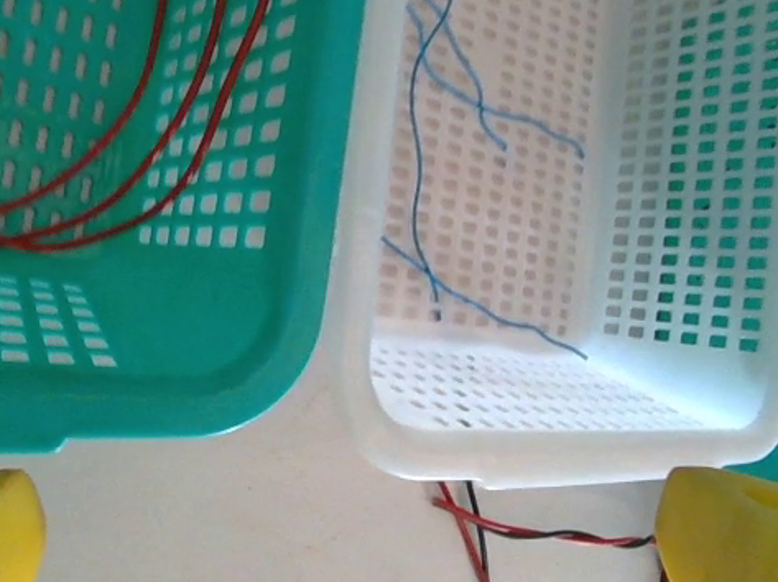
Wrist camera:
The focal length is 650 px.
Input: Suppose the image is mirrored across its vertical midline. Is the adjacent white basket at x=642, y=7 then left or right of centre?
Output: left
Input: Which side should I shove the teal basket at x=170, y=329 from, right or left, so it slides out of the frame across the closer side edge?
Output: right
Input: A card covers exactly one half of the image, right or left. Which half must it be if the part of the teal basket at x=170, y=329 is showing?
Output: right
